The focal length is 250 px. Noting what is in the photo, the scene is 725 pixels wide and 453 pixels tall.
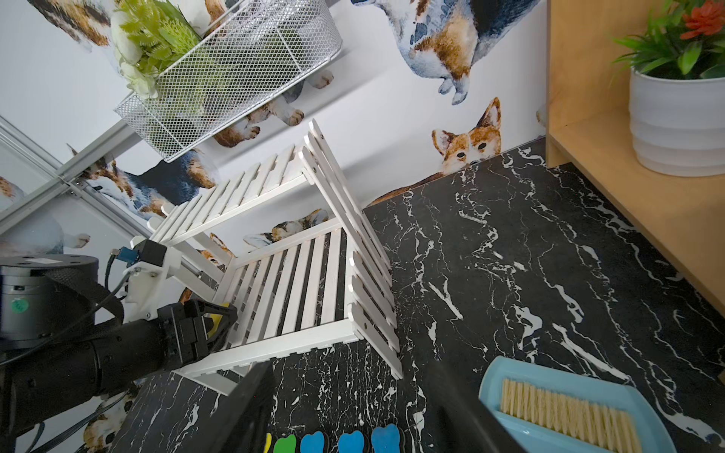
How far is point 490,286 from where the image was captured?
387mm

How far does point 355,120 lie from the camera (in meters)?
0.57

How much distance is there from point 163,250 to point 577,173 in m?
0.66

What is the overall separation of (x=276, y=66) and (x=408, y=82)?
0.874 ft

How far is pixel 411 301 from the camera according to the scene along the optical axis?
0.44 metres

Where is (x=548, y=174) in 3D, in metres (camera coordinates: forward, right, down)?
(0.470, 0.365, -0.096)

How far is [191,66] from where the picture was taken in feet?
1.30

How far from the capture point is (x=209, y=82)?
41.2 centimetres

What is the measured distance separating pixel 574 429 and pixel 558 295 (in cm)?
14.7

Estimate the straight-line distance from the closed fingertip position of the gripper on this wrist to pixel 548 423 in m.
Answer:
0.29

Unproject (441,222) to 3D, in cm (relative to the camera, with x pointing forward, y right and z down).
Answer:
(51.8, 18.3, -1.4)

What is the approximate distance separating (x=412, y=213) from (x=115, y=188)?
2.705 ft

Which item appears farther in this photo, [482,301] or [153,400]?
[153,400]

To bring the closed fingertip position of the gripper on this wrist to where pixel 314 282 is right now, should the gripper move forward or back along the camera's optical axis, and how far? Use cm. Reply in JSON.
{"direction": "forward", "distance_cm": 28.3}

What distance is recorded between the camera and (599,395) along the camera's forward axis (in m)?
0.26

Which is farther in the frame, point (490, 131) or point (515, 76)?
point (490, 131)

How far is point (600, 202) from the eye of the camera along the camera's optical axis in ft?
1.28

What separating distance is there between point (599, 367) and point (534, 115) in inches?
18.52

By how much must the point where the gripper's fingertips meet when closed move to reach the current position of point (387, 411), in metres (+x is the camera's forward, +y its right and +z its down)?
(0.250, 0.048, 0.180)

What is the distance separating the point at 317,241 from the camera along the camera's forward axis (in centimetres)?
44.1

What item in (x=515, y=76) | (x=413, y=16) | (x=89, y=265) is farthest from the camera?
(x=515, y=76)

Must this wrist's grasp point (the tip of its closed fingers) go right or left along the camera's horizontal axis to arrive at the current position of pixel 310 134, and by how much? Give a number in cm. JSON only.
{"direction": "left", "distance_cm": 5.1}

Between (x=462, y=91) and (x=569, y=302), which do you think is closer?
(x=569, y=302)

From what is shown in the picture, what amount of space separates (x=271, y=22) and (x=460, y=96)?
37.9cm

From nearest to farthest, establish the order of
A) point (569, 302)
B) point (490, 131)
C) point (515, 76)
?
point (569, 302) → point (515, 76) → point (490, 131)

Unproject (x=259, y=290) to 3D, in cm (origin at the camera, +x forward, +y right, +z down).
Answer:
(43.4, -15.7, 9.6)

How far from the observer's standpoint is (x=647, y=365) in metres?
0.26
